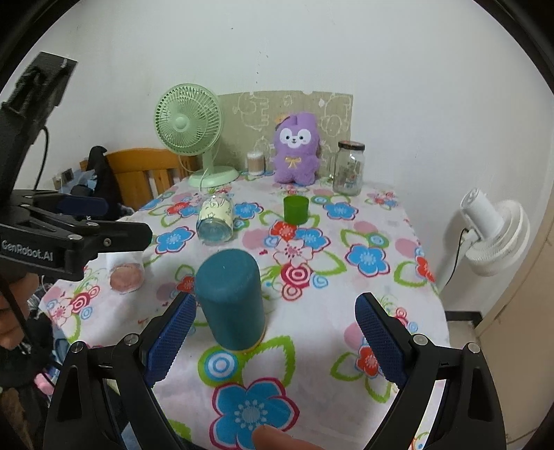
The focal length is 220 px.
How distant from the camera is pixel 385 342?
2.87 inches

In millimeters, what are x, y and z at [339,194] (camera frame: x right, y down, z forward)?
(172, -84, 573)

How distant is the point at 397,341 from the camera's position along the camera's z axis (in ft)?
0.22

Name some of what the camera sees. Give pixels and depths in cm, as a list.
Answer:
- purple plush [295, 152]: 59.0 cm
- teal cup [230, 300]: 15.8 cm

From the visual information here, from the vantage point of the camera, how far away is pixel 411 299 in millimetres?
260

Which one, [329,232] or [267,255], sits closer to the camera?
[267,255]

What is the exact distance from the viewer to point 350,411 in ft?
0.47

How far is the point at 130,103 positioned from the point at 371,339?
1.16 metres

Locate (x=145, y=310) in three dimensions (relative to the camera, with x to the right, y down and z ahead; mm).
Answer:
(-192, 122, 251)

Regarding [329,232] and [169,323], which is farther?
[329,232]

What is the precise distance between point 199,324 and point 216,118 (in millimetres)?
500

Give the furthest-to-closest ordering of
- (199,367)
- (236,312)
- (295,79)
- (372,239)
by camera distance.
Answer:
(295,79) > (372,239) > (199,367) > (236,312)

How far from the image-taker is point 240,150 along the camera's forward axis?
0.74 metres

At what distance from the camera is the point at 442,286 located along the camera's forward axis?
77.4 cm

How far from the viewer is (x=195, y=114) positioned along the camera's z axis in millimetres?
491

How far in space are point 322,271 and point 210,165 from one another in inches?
20.78

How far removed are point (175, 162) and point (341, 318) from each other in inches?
31.93

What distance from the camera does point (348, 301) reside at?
269mm
